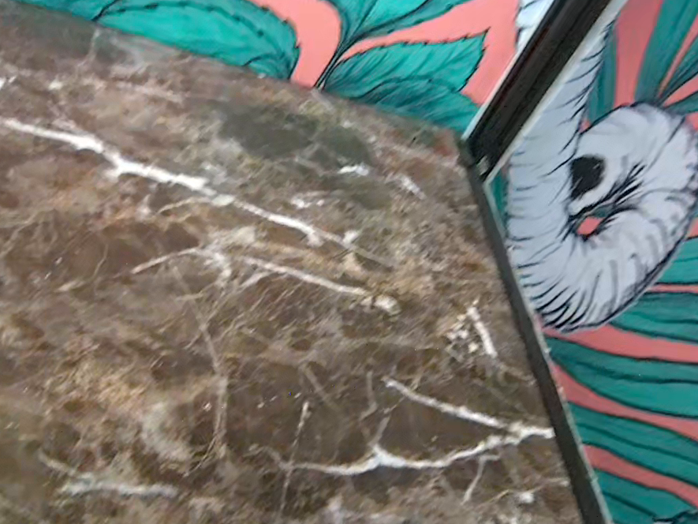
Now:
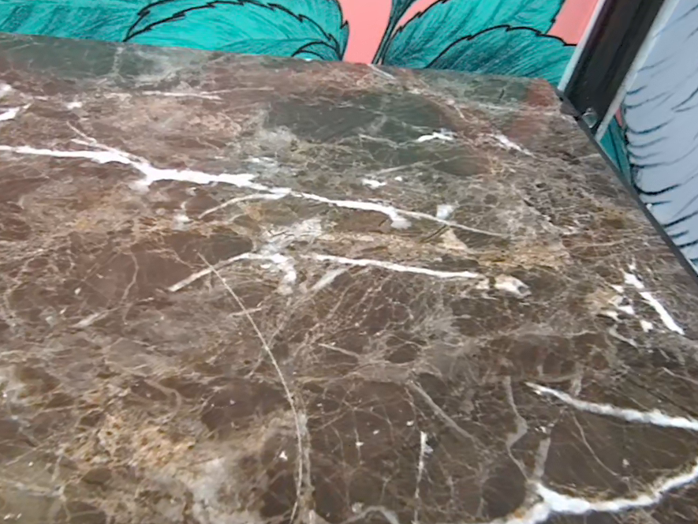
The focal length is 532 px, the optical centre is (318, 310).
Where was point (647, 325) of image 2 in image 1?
[473, 347]
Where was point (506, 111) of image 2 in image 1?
[414, 156]
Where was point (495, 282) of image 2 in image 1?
[376, 300]
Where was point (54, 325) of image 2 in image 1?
[40, 286]
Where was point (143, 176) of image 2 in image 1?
[113, 166]
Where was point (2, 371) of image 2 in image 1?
[1, 318]
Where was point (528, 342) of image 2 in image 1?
[389, 348]
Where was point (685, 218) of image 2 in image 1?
[532, 265]
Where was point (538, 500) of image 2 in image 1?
[372, 456]
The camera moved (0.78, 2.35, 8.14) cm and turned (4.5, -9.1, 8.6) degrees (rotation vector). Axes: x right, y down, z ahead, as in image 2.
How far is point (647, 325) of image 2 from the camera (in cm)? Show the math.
Match in image 1: (473, 347)
Lens distortion: small
With the camera's turn undone = (473, 347) rotated by (-4.5, 9.1, -8.6) degrees = (579, 361)
Parallax in x = 579 - 647 = -68 px
Pixels from centre = 579 - 318 = 261 px
Depth = (focal length * move right - pixels from centre * move ahead) / parallax = (532 * 0.78 - 261 * 8.14) / (-68) = (414.96 - 2124.54) / (-68) = -1709.58 / (-68) = 25.1 cm
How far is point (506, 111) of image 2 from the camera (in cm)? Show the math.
Match in image 1: (414, 156)
Lens distortion: small, but non-square pixels can throw off triangulation
Depth by eye ~ 37.0 cm
